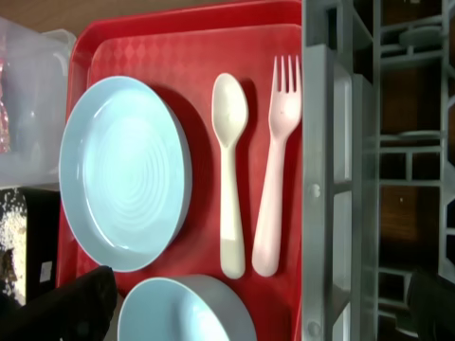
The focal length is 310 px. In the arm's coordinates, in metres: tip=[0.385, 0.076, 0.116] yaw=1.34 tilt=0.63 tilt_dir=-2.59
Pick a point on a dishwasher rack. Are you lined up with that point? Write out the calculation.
Dishwasher rack: pixel (344, 303)
Going straight down, the gripper lands at: (292, 260)
Offset right in the picture ~ 0.015 m
Offset up in the picture ~ -0.022 m
Picture right, in the arm's axes = (cos(yaw), sin(yaw)) = (cos(1.34), sin(1.34)) = (0.229, 0.973)
Picture up, in the arm's axes = (-sin(yaw), cos(yaw)) = (-0.973, 0.229)
Move = offset right * picture right + offset up * picture up = 0.015 * (0.229, 0.973) + (-0.022) * (-0.973, 0.229) = (0.025, 0.010) m
Target = tip + move = (0.385, 0.076) + (0.025, 0.010) = (0.410, 0.086) m
Distance to move = sqrt(0.025**2 + 0.010**2) = 0.027 m
Lined up (within 0.02 m)? 0.027 >= 0.02, so no
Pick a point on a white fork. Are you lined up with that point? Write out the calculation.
White fork: pixel (285, 104)
Going straight down, the gripper lands at: (292, 260)
Offset right in the picture ~ -0.040 m
Offset up in the picture ~ 0.080 m
Picture right, in the arm's axes = (cos(yaw), sin(yaw)) = (cos(1.34), sin(1.34)) = (0.229, 0.973)
Picture up, in the arm's axes = (-sin(yaw), cos(yaw)) = (-0.973, 0.229)
Move = offset right * picture right + offset up * picture up = -0.040 * (0.229, 0.973) + 0.080 * (-0.973, 0.229) = (-0.087, -0.021) m
Target = tip + move = (0.385, 0.076) + (-0.087, -0.021) = (0.298, 0.055) m
Distance to move = sqrt((-0.087)**2 + (-0.021)**2) = 0.089 m
Lined up (within 0.02 m)? 0.089 >= 0.02, so no
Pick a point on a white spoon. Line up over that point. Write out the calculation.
White spoon: pixel (230, 108)
Going straight down, the gripper lands at: (292, 260)
Offset right in the picture ~ -0.086 m
Offset up in the picture ~ 0.082 m
Picture right, in the arm's axes = (cos(yaw), sin(yaw)) = (cos(1.34), sin(1.34)) = (0.229, 0.973)
Picture up, in the arm's axes = (-sin(yaw), cos(yaw)) = (-0.973, 0.229)
Move = offset right * picture right + offset up * picture up = -0.086 * (0.229, 0.973) + 0.082 * (-0.973, 0.229) = (-0.099, -0.065) m
Target = tip + move = (0.385, 0.076) + (-0.099, -0.065) = (0.286, 0.011) m
Distance to move = sqrt((-0.099)**2 + (-0.065)**2) = 0.118 m
Lined up before the move (within 0.02 m)? 0.118 >= 0.02, so no
